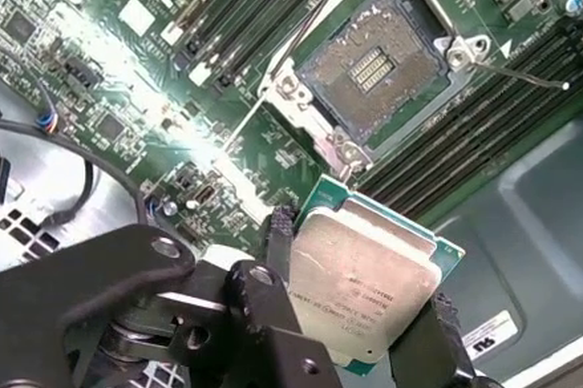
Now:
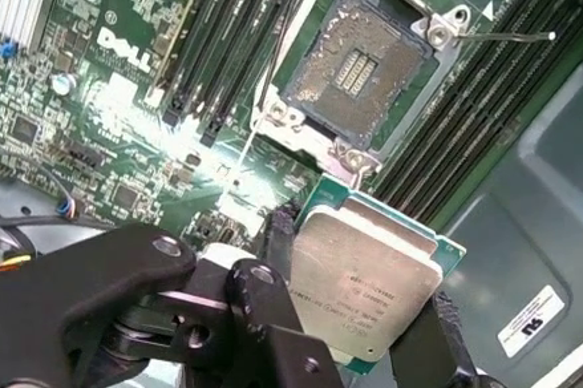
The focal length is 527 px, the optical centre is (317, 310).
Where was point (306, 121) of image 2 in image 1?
[313, 102]
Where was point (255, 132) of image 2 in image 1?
[263, 99]
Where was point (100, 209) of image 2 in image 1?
[80, 132]
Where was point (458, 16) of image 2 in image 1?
[479, 45]
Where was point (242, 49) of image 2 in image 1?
[270, 13]
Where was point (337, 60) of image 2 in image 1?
[359, 52]
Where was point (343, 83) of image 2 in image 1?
[357, 75]
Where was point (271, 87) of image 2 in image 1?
[289, 59]
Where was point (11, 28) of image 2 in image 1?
out of view
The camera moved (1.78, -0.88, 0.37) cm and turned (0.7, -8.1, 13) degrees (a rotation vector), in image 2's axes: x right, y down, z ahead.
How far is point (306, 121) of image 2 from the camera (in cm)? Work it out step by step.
Same point in image 1: (313, 102)
Lens distortion: small
Corrected for the turn = (313, 102) rotated by (-0.7, 8.1, -13) degrees = (341, 107)
Disparity in x = 341 - 306 = 35 px
Pixels from centre = 341 - 317 = 24 px
Depth = (focal length × move right - pixels from centre × move ahead) / disparity = (527 × 1.78 - 24 × 0.37) / 35 = (938.06 - 8.88) / 35 = 929.18 / 35 = 26.5 cm
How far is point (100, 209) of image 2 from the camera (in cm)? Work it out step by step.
Same point in image 1: (80, 132)
Lens distortion: small
Corrected for the turn = (80, 132) rotated by (-0.7, 8.1, -13) degrees = (134, 195)
Disparity in x = 134 - 100 = 34 px
Pixels from centre = 134 - 317 = -183 px
Depth = (focal length × move right - pixels from centre × move ahead) / disparity = (527 × 1.78 - (-183) × 0.37) / 34 = (938.06 - (-67.71)) / 34 = 1005.77 / 34 = 29.6 cm
